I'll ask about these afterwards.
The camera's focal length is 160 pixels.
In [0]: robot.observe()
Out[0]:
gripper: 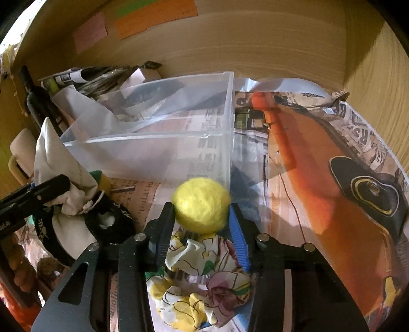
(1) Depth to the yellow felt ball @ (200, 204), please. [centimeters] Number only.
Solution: 11.0
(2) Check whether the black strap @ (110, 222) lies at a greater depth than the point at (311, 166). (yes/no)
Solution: no
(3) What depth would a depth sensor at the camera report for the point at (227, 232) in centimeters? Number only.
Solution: 11.7
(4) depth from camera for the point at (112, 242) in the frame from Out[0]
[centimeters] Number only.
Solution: 10.1
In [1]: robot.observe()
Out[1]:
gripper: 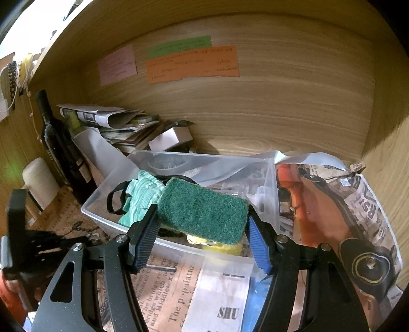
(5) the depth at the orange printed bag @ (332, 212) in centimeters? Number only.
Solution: 20.4
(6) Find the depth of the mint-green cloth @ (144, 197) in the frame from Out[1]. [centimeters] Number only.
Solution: 17.4
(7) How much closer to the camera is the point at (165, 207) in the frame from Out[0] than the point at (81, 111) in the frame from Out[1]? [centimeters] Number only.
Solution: 14.9
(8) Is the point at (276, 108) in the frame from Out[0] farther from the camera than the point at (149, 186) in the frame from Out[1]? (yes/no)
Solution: yes
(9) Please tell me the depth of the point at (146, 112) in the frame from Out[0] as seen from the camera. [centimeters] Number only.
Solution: 29.3
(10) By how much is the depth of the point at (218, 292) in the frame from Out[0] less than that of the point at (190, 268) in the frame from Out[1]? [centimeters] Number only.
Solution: 9.8
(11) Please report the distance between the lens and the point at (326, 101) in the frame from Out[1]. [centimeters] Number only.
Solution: 21.5
